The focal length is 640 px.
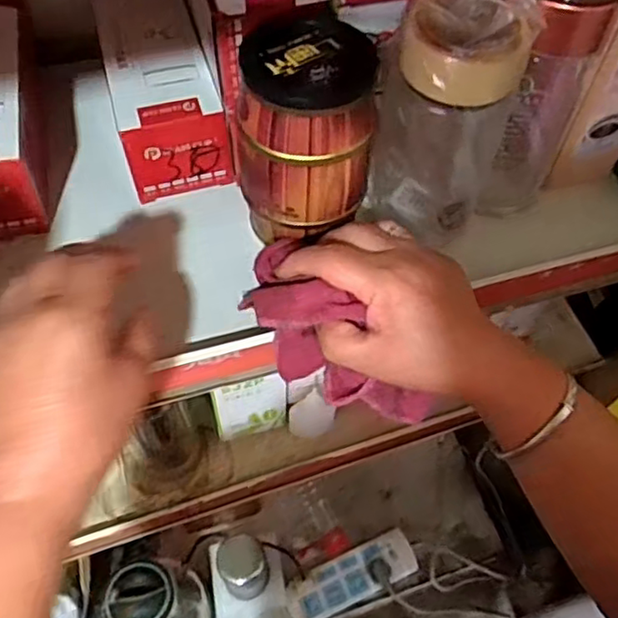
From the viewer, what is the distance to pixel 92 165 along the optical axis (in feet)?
1.716

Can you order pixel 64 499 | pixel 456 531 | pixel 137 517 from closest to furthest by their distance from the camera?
pixel 64 499 < pixel 137 517 < pixel 456 531

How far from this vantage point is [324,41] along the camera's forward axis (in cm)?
35.2

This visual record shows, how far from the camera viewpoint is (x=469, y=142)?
361mm

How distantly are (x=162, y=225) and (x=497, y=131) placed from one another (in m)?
0.229

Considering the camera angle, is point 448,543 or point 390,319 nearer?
point 390,319

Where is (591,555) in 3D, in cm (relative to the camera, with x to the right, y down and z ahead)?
(15.1, 13.1, 35.0)

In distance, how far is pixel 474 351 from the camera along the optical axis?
0.341m

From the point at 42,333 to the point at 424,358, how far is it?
186 mm

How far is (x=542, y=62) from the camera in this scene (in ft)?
1.192

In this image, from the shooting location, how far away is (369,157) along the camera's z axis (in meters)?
0.377

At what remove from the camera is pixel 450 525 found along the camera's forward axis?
46.53 inches

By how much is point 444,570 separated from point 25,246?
0.984 m

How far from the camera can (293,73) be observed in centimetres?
33.6

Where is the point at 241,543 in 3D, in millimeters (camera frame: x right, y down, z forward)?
(-97, 336, 957)

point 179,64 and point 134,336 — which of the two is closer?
point 134,336

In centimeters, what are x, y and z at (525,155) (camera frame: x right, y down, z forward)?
(15.1, -10.7, 43.8)

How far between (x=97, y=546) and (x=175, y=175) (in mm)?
367

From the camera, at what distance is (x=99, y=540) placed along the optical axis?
0.614m

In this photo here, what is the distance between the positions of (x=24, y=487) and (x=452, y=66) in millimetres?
271

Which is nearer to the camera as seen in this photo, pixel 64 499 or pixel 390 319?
pixel 64 499

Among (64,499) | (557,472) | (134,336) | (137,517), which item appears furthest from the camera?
(137,517)

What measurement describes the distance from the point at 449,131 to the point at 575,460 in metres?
0.192
